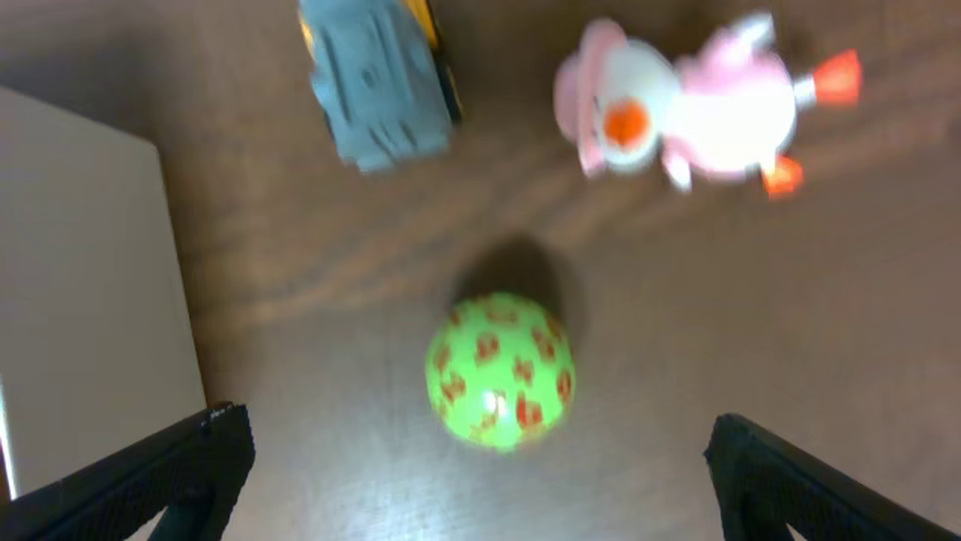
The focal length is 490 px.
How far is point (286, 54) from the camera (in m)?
0.26
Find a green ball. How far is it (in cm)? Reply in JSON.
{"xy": [502, 380], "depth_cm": 18.6}
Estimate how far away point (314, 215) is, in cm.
26.0
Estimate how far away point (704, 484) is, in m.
0.24
